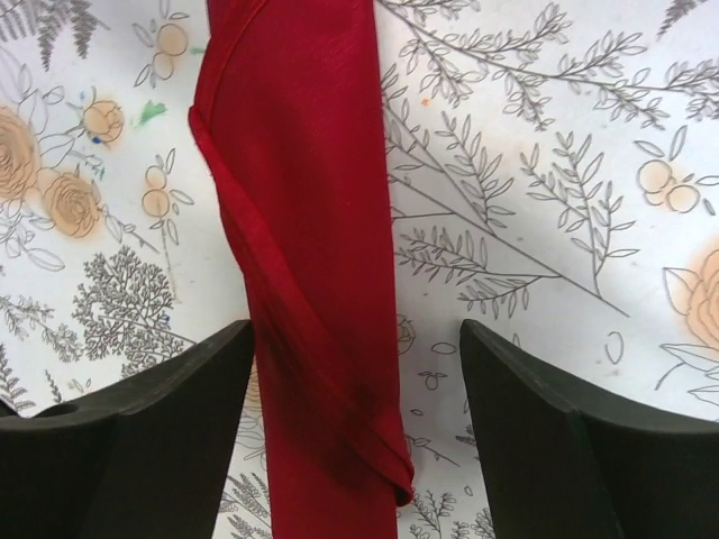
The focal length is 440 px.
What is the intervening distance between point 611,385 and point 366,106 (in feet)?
0.398

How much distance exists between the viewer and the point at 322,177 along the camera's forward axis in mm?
141

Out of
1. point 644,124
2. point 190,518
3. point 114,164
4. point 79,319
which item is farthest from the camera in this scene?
point 79,319

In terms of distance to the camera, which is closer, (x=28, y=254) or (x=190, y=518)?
(x=190, y=518)

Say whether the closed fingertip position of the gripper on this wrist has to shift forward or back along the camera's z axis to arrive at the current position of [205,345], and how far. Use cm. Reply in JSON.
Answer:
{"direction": "back", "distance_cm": 3.1}

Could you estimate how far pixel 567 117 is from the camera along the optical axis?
0.133 meters

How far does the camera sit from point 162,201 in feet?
0.575

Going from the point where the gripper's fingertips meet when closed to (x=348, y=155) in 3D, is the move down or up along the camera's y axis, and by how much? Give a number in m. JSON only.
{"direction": "up", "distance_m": 0.057}

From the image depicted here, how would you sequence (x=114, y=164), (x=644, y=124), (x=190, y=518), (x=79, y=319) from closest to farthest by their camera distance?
(x=190, y=518) → (x=644, y=124) → (x=114, y=164) → (x=79, y=319)

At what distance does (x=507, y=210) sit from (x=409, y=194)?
0.032m

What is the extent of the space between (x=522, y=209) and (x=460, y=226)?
2.0 centimetres

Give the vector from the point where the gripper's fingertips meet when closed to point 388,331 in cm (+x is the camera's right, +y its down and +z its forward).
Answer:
(1.1, 0.0, 0.2)

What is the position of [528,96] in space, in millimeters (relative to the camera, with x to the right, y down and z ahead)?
(52, -55, 135)

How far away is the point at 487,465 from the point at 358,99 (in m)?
0.114

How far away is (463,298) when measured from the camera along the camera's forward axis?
152 millimetres

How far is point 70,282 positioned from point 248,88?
12.7 centimetres

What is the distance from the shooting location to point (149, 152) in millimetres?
172

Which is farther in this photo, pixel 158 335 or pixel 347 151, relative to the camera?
pixel 158 335

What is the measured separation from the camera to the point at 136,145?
17.3cm

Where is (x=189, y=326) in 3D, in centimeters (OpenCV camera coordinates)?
(-7.1, 2.2, 18.3)

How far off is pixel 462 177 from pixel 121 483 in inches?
4.82

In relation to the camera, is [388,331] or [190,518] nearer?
[190,518]

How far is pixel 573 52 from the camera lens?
5.10 inches

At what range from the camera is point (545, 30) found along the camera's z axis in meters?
0.130

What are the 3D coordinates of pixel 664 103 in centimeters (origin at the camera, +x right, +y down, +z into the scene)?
(8.8, -4.9, 12.6)

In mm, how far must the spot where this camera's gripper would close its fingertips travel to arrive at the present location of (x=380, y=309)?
11

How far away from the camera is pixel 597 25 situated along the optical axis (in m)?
0.127
